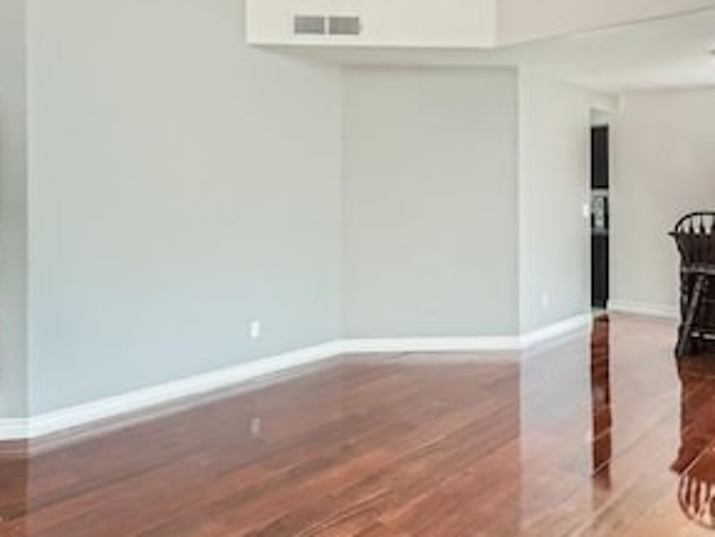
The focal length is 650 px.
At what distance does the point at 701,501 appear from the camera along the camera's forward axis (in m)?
2.89

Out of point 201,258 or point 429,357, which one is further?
point 429,357

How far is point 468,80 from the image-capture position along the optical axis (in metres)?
5.17

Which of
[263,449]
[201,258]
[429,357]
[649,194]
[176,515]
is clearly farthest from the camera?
[649,194]

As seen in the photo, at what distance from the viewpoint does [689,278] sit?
17.2 ft

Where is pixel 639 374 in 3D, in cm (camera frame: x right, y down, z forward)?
(199, 72, 472)

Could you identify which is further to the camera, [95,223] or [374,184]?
[374,184]

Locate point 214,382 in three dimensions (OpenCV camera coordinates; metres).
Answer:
(-0.95, 0.73, 4.45)

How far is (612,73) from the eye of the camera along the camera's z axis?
5.41 meters

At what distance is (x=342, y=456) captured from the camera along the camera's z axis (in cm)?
337

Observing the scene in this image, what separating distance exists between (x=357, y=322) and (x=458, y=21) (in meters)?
2.47

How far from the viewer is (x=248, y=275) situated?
15.2 feet

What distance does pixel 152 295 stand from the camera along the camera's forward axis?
13.3 feet

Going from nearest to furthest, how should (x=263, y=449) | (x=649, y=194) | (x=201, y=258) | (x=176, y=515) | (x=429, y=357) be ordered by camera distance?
(x=176, y=515)
(x=263, y=449)
(x=201, y=258)
(x=429, y=357)
(x=649, y=194)

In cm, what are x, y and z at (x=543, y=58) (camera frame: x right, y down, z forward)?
(141, -161, 481)

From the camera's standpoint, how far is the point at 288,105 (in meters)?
4.74

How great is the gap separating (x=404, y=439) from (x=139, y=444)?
4.53 feet

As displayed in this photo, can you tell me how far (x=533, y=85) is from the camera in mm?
5309

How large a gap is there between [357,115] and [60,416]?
3.00 m

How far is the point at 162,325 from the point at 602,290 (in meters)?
5.08

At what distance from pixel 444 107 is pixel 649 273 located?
3082mm

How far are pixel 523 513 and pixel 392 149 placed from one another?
3.16 meters
